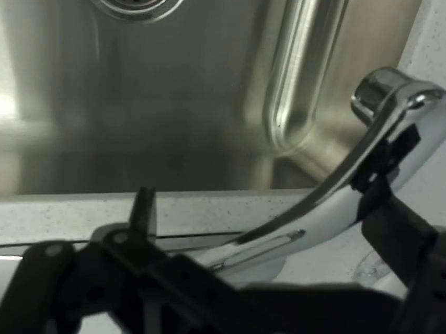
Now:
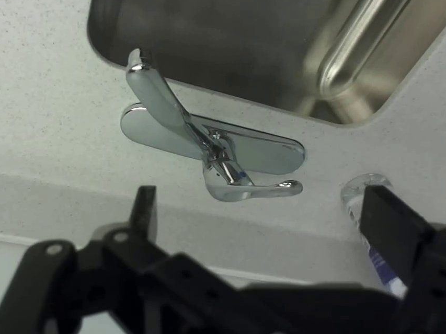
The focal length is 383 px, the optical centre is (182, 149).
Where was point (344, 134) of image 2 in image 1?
hidden
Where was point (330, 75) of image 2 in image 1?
[280, 121]
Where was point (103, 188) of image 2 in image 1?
out of view
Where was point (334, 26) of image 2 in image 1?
[264, 58]
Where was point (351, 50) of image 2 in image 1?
[296, 83]
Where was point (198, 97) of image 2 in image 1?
[85, 211]
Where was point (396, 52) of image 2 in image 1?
[358, 67]
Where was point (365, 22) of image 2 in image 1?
[302, 42]
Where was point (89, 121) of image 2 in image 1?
out of view
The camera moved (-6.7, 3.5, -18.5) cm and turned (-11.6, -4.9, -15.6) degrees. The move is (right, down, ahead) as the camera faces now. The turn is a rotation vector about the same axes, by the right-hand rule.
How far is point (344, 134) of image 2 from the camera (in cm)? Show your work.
In image 1: hidden, so can't triangulate
Depth by eye: about 50.5 cm
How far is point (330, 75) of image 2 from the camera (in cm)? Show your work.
In image 1: (280, 121)
Lens distortion: small
Corrected for the turn = (280, 121) rotated by (11.6, 4.9, 15.6) degrees = (334, 74)
Disparity in x = 334 - 330 = 4 px, too small to triangulate
Depth by eye: about 59.3 cm
